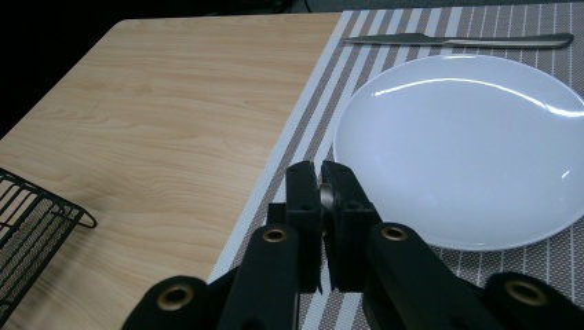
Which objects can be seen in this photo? Plate, knife, placemat, table, black wire rack, gripper
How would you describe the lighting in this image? Somewhat dim, with glare on the shiny surfaces
Please determine whether the spot at pixel <218, 261> is closer to the camera than the spot at pixel <243, 17>. Answer yes or no. Yes
Camera-wise, the spot at pixel <318, 131> or the plate located at <470, 145>, which is closer? The plate located at <470, 145>, it seems.
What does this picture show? A black gripper reaches over a wooden table beside a white plate and a knife on a striped placemat, with part of a black wire rack at the left.
